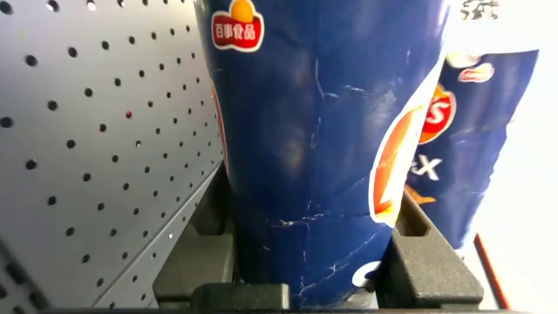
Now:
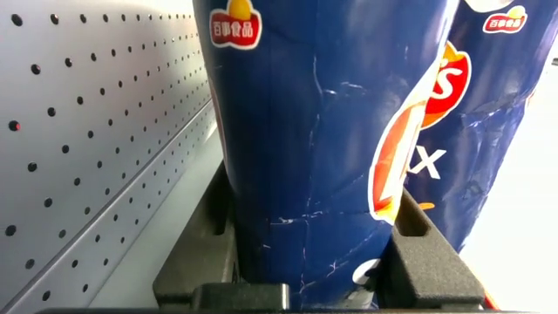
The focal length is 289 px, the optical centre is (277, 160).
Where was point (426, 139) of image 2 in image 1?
[424, 150]
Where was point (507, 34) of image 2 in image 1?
[477, 82]
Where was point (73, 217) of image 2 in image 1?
[182, 189]
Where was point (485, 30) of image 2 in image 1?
[460, 79]
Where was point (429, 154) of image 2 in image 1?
[428, 161]
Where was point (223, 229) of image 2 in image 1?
on the gripper
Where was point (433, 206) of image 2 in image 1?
[434, 200]
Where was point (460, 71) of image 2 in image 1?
[447, 106]
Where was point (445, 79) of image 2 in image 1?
[435, 110]
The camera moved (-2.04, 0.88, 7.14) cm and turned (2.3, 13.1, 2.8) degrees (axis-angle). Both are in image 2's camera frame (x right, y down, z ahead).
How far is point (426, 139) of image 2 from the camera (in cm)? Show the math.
In image 1: (424, 150)
Lens distortion: small
Without the rotation = (424, 150) rotated by (-2.3, -13.1, -2.8) degrees = (348, 157)
Shift in x = 348 - 426 = -78 px
Pixels from centre = 348 - 277 = 71 px
Depth = (focal length * move right - pixels from centre * move ahead) / shift = (289 * (-2.04) - 71 * 7.14) / (-78) = (-589.56 - 506.94) / (-78) = -1096.5 / (-78) = 14.1 cm
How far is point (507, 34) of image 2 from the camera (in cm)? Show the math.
In image 1: (477, 82)
Lens distortion: small
Without the rotation = (477, 82) rotated by (-2.3, -13.1, -2.8) degrees = (387, 96)
Shift in x = 387 - 507 = -120 px
Pixels from centre = 387 - 277 = 110 px
Depth = (focal length * move right - pixels from centre * move ahead) / shift = (289 * (-2.04) - 110 * 7.14) / (-120) = (-589.56 - 785.4) / (-120) = -1374.96 / (-120) = 11.5 cm
